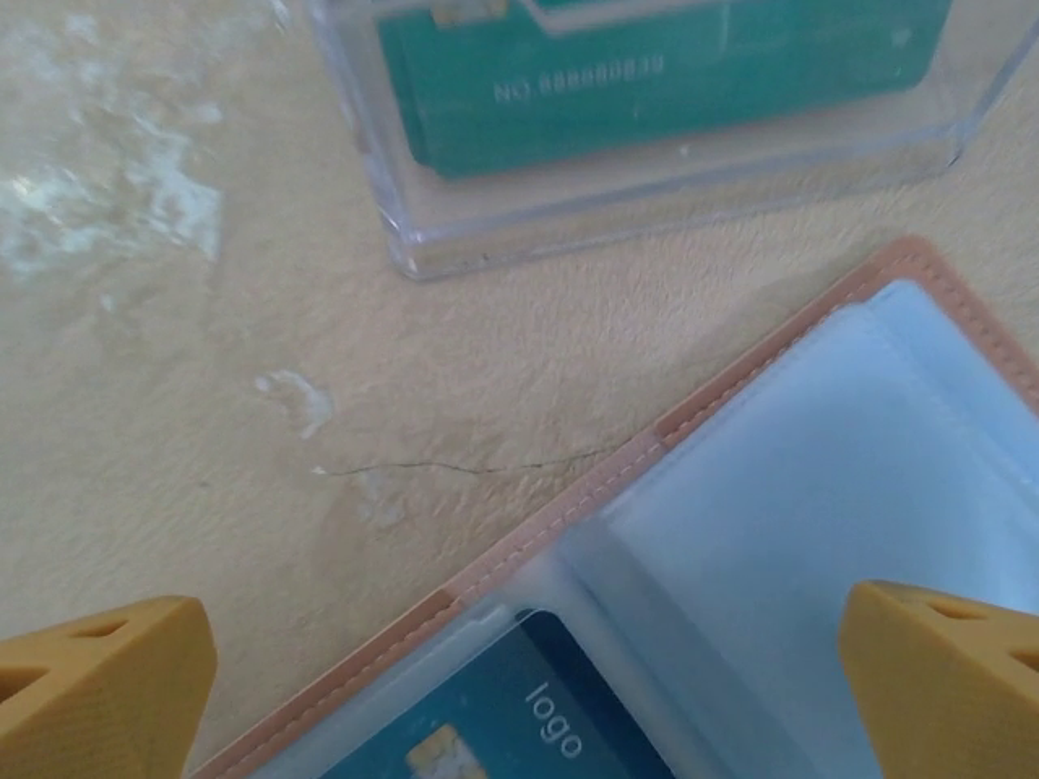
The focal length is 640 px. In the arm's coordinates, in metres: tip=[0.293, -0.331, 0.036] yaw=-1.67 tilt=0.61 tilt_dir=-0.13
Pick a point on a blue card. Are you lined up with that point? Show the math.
Blue card: pixel (487, 739)
Going straight down, the gripper lands at: (517, 606)
Gap right in the picture ≈ -0.004 m
Gap up in the picture ≈ -0.020 m
Picture right, in the arm's axes = (cos(yaw), sin(yaw)) = (cos(-1.67), sin(-1.67)) = (-0.099, -0.995)
Picture up, in the arm's axes = (-sin(yaw), cos(yaw)) = (0.995, -0.099)
Move = gap right * picture right + gap up * picture up = -0.004 * (-0.099, -0.995) + (-0.020) * (0.995, -0.099) = (-0.020, 0.006) m
New position = tip + move = (0.293, -0.331) + (-0.020, 0.006) = (0.273, -0.325) m
Distance to move = sqrt((-0.020)^2 + 0.006^2) = 0.021 m
Lined up (within 0.02 m)? 0.021 >= 0.02, so no
